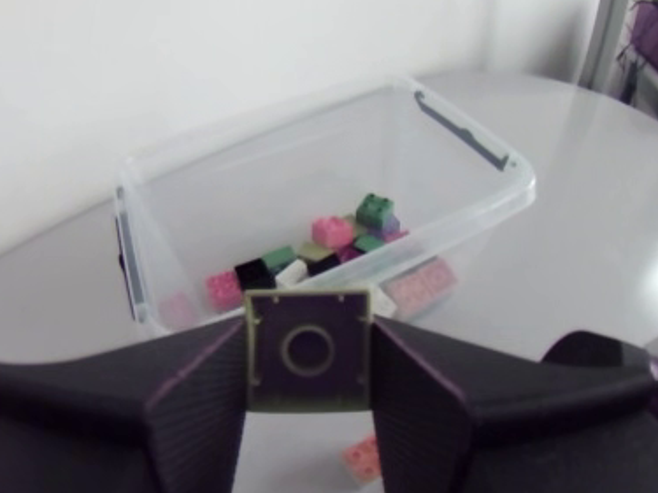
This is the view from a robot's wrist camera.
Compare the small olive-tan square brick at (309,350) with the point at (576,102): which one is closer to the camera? small olive-tan square brick at (309,350)
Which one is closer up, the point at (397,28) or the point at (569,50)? point at (397,28)
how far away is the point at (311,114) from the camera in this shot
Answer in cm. 33.8
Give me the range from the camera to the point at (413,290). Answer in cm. 35.3
